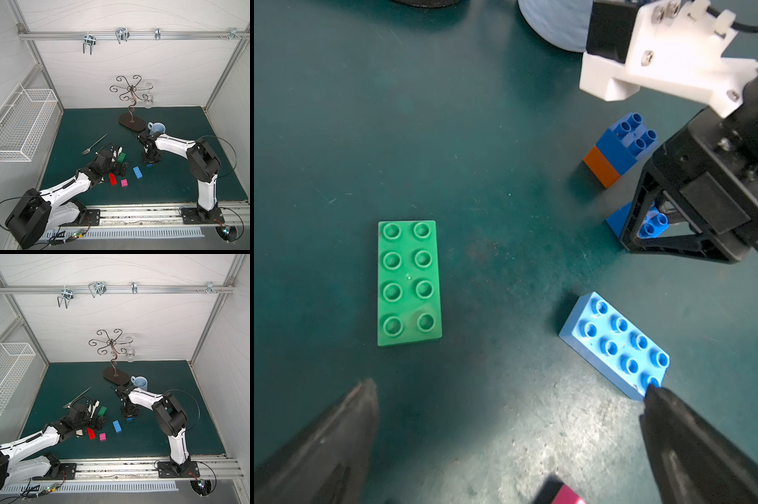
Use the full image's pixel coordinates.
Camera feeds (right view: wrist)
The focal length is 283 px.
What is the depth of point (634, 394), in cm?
17.4
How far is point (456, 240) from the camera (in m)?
0.185
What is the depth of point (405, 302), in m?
0.148
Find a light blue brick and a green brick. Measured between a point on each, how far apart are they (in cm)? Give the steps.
Light blue brick: at (619, 345), depth ≈ 17.2 cm
Green brick: at (408, 282), depth ≈ 15.2 cm
Offset across the image ≈ 12.7 cm
Depth offset = 17.2 - 15.2 = 2.0 cm
Straight-line distance = √(offset across the image² + depth offset²) = √(12.7² + 2.0²) = 12.9 cm
